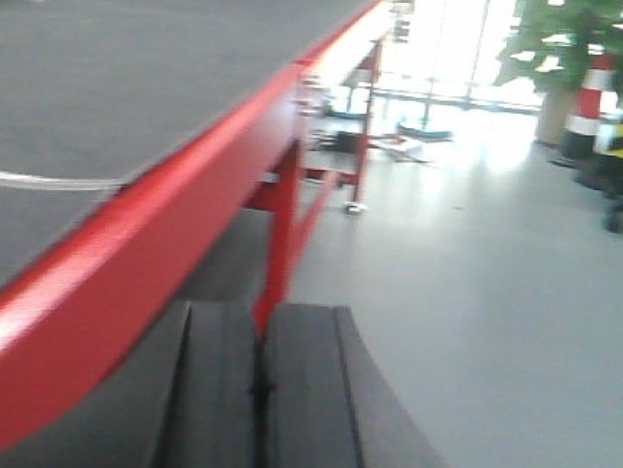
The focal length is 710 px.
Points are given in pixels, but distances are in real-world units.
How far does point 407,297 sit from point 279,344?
237.2cm

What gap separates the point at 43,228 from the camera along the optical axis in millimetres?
458

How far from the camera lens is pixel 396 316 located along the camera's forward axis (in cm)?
231.1

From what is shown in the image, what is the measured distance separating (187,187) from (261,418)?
0.543m

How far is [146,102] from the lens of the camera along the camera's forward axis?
0.793m

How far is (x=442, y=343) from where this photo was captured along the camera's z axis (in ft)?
7.200

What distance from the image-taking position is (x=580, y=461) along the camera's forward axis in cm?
168.8

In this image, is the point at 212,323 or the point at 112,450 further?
the point at 212,323

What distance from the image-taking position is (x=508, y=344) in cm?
212.5

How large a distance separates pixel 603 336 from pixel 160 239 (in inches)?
76.09

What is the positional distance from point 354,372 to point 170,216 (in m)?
0.502

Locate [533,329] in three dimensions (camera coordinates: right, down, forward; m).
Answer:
(0.652, 0.279, 2.209)

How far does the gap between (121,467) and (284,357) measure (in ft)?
0.065

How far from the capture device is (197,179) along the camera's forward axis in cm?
62.5

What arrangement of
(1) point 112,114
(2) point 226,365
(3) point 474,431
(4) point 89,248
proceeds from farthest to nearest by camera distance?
(3) point 474,431 → (1) point 112,114 → (4) point 89,248 → (2) point 226,365

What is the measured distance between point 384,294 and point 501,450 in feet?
2.650

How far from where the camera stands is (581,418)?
1.819 metres

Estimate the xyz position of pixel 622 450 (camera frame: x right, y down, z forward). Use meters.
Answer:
(0.708, 0.493, 1.749)

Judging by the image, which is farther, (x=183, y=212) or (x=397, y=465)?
(x=183, y=212)

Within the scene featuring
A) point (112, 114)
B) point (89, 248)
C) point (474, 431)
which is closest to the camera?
point (89, 248)

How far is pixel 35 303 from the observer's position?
375 mm

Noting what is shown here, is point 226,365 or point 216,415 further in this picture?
point 226,365

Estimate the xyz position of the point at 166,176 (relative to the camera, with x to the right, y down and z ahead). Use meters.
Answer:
(-0.121, -0.048, 0.584)
